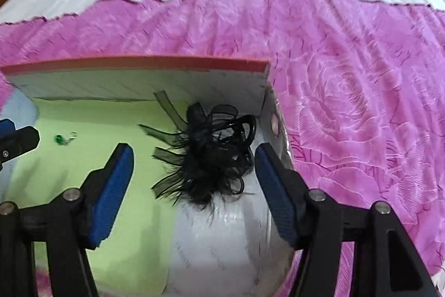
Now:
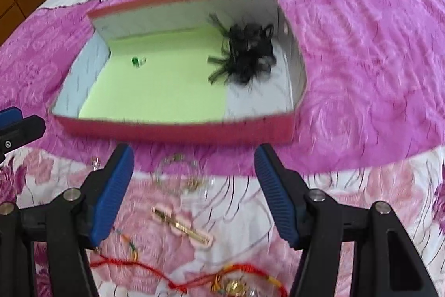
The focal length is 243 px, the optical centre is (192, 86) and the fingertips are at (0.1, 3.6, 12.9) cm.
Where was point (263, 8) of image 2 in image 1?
[242, 87]
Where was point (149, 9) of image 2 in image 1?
[77, 72]
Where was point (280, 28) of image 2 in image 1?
[265, 116]
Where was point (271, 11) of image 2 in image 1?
[254, 91]
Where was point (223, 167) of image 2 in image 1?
out of view
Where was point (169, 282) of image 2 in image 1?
out of view
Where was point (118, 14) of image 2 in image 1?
[38, 74]
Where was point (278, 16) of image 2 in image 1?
[265, 100]
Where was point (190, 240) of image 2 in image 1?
out of view
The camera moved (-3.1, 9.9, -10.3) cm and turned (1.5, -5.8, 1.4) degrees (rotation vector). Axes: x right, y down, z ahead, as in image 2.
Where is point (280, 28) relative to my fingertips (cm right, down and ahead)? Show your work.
Same point in image 1: (265, 116)
Lens distortion: small
Corrected for the turn = (265, 116) rotated by (-1.5, 5.8, -1.4) degrees = (294, 122)
Shift in y = 122 - 28 = 94 px
Pixels from centre = 122 - 86 = 36 px
Depth = (focal length · move down - pixels from centre · move ahead) / shift = (243 · 9.9 - 36 · (-10.3)) / 94 = (2405.7 - (-370.8)) / 94 = 2776.5 / 94 = 29.5 cm
Right of the camera ≈ 11.5 cm
Down from the camera ≈ -7.6 cm
Offset = (right, down, depth) - fingertips = (11.5, -7.6, 29.5) - (0.1, 3.6, 12.9) = (11.4, -11.2, 16.6) cm
Between the fingers? no
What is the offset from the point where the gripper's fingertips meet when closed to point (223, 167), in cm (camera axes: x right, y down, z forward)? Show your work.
Same point in image 1: out of view, so can't triangulate
Depth by eye ≈ 21.8 cm
Right of the camera ≈ 2.9 cm
Down from the camera ≈ 7.5 cm
Offset = (right, down, depth) - fingertips = (2.9, 7.5, 21.8) - (0.1, 3.6, 12.9) = (2.8, 3.9, 8.9) cm
Between the fingers? no
